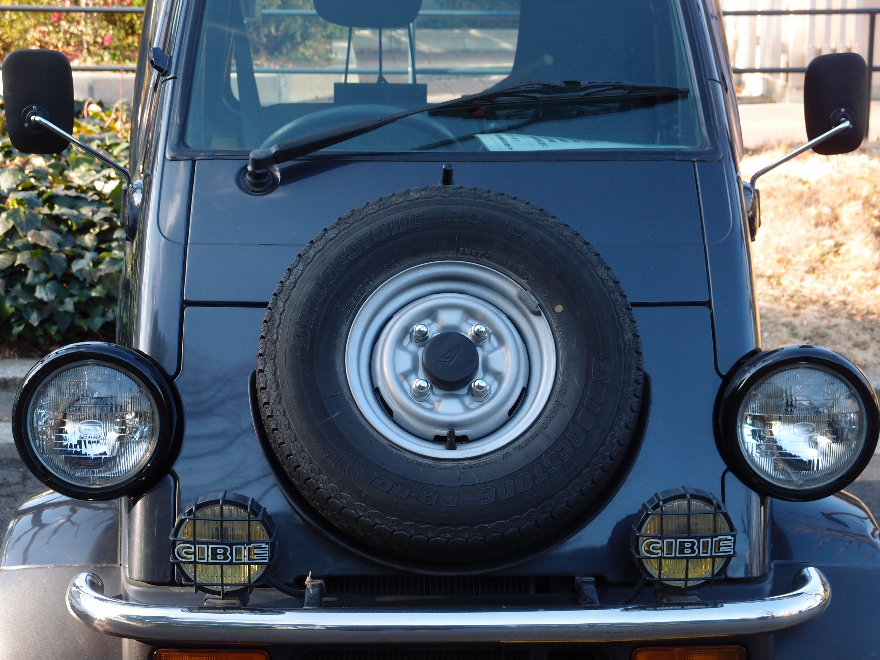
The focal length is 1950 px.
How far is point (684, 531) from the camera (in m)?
2.482
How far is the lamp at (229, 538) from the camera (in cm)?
252.0
